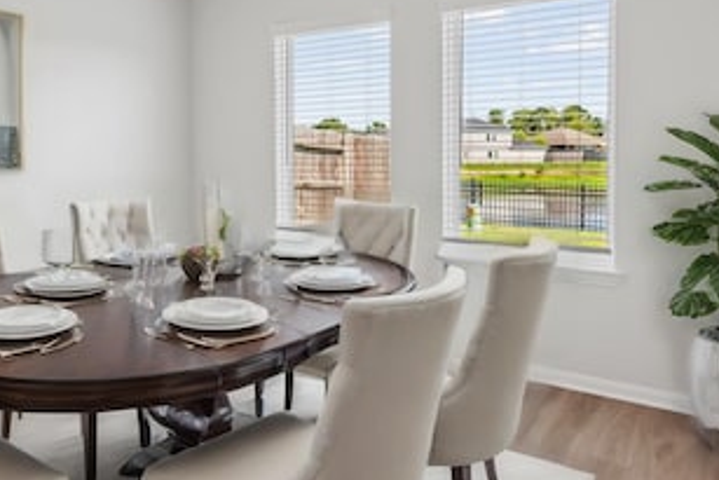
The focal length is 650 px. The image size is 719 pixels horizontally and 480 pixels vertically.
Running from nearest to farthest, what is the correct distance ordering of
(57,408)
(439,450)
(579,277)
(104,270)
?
(57,408)
(439,450)
(104,270)
(579,277)

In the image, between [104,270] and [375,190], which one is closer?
[104,270]

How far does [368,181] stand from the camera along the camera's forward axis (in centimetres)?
436

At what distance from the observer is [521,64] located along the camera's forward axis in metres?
3.74

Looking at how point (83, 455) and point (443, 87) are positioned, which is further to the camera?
point (443, 87)

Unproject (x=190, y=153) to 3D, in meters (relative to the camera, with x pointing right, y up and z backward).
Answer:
(-1.36, 0.70, -4.96)

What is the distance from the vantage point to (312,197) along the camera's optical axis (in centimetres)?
466

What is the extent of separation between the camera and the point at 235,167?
4782 millimetres

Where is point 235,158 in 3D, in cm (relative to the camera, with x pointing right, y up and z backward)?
(-96, 63, -478)

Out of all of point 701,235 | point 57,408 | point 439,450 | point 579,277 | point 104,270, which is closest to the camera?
point 57,408

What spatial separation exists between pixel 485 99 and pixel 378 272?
173 cm

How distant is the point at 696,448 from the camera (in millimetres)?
3099

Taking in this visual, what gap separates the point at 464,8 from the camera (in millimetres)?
3794

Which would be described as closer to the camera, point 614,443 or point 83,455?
point 83,455

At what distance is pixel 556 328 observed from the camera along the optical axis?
3.77 m

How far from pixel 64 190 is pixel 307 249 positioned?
204 centimetres

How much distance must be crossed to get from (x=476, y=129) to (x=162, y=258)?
2442 millimetres

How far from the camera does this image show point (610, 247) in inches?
143

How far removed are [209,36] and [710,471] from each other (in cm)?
398

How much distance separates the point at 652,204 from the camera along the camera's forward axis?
11.3ft

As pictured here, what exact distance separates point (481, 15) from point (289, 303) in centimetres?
247

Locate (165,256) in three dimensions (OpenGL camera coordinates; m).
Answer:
(-0.63, -0.05, -2.01)

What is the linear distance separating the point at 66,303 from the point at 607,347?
2.75 metres
